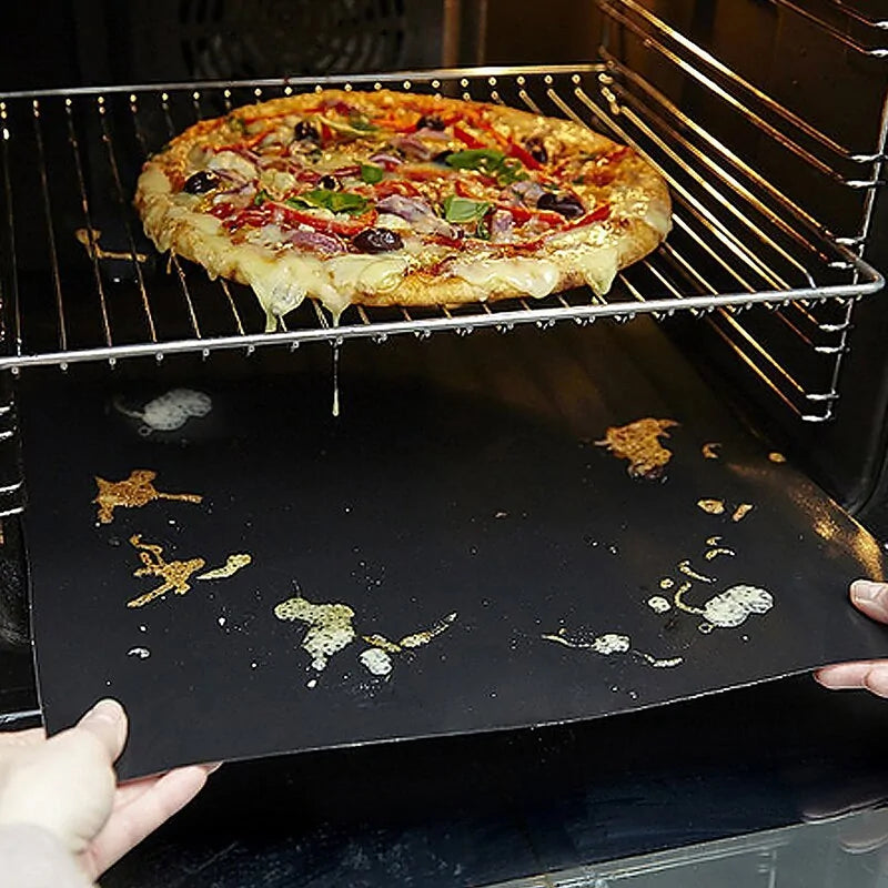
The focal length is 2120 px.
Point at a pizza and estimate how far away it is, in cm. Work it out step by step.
Position in the image: (402, 201)
Endpoints: (135, 197), (668, 210)
Apparent size = √((668 − 135)² + (210 − 197)²) = 533 px
Actual size ≈ 30.9 cm
Distance from the camera = focal length × actual size ÷ apparent size = 2120 × 30.9 ÷ 533 = 122.9 cm
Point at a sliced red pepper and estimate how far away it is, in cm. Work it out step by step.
Position in the image: (331, 223)
Endpoints: (284, 217), (372, 224)
Apparent size = √((372 − 284)² + (224 − 217)²) = 88 px
Actual size ≈ 5.0 cm
Distance from the camera = focal length × actual size ÷ apparent size = 2120 × 5.0 ÷ 88 = 120.5 cm
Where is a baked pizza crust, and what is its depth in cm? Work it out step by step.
Position in the image: (410, 268)
Endpoints: (143, 219), (667, 228)
Apparent size = √((667 − 143)² + (228 − 219)²) = 524 px
Actual size ≈ 28.7 cm
Distance from the camera = focal length × actual size ÷ apparent size = 2120 × 28.7 ÷ 524 = 116.1 cm
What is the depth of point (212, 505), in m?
1.141
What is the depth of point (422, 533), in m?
1.128
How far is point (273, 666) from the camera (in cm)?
102.0
